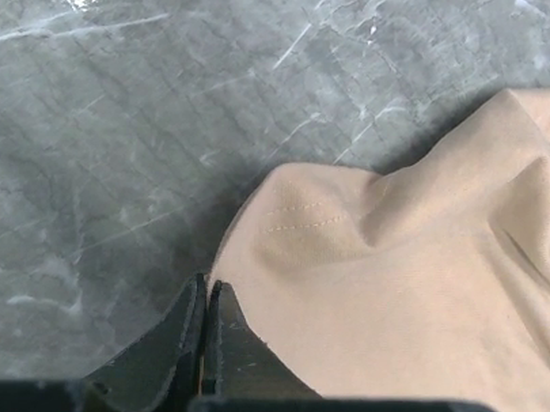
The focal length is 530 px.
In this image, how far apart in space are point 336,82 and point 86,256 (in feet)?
0.363

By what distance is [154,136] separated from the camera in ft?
0.576

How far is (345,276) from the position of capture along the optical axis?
23.1cm

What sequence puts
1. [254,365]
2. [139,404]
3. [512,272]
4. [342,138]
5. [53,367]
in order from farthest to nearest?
[512,272], [342,138], [53,367], [254,365], [139,404]

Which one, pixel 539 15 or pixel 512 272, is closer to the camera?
pixel 539 15

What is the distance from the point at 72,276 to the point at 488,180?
0.168 m

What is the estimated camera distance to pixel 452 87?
0.231 metres

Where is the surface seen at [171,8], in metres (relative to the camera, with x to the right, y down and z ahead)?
(-0.032, -0.062, 0.167)

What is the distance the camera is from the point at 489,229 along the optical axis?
25.8 centimetres

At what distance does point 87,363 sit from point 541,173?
0.202 metres

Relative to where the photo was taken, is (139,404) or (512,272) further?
(512,272)

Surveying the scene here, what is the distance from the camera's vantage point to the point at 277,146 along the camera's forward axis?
0.653ft

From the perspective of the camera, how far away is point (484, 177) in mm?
225

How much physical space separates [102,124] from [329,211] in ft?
0.302

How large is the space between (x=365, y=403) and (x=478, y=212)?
0.231 meters

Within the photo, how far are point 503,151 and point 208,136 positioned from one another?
0.123m

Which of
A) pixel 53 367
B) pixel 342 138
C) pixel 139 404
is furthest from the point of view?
pixel 342 138

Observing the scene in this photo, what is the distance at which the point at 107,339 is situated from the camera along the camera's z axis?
0.188 m

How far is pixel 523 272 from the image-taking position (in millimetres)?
275

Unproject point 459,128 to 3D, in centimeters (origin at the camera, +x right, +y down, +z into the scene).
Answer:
(7.8, -3.2, 23.3)

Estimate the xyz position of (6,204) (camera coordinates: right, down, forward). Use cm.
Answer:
(-8.4, 0.0, 15.9)

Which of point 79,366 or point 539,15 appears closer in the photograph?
point 79,366

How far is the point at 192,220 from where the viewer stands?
19.1 cm
